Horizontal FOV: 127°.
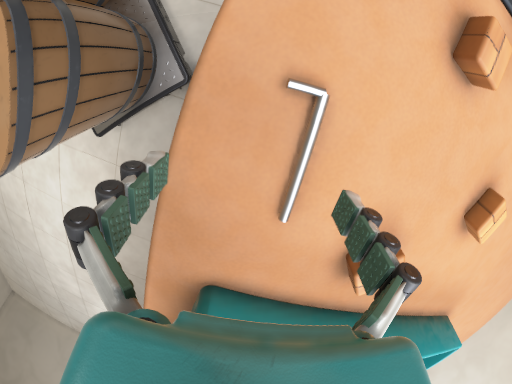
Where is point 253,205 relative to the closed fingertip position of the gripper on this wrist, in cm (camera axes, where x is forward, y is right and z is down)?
(10.5, -0.2, 1.9)

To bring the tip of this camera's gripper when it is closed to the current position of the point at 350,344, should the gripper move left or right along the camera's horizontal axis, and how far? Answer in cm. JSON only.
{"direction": "right", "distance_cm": 2.2}

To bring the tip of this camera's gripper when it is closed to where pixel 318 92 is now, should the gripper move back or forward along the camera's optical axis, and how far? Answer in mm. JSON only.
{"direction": "forward", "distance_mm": 35}

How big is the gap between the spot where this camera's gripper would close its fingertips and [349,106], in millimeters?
130

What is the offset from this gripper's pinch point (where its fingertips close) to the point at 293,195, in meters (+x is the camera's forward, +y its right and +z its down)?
(0.085, 0.039, 0.008)

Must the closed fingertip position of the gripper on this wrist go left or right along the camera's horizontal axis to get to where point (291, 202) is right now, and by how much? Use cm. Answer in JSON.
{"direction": "right", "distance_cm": 3.7}

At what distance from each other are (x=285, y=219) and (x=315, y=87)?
0.140 meters

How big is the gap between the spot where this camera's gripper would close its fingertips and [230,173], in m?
0.091

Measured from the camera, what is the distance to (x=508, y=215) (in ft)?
0.911

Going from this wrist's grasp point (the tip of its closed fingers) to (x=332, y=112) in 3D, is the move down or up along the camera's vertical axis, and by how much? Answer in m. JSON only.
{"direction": "up", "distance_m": 0.072}

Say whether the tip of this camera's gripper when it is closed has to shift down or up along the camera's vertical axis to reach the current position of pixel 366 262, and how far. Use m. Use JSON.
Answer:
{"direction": "down", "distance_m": 0.041}

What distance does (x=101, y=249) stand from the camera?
0.207ft

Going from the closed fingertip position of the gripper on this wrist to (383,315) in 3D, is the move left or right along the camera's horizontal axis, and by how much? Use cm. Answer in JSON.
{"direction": "right", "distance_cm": 4.5}

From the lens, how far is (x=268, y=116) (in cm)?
20.7

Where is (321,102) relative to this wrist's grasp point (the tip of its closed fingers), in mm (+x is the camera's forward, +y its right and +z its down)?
(39, 58, -75)

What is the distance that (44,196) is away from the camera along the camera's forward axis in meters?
1.103

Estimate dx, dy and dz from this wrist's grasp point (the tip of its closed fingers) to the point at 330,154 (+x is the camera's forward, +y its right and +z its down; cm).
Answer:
(7.6, 7.6, -3.4)

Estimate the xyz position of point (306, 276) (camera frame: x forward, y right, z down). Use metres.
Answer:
(0.316, 0.073, 0.123)
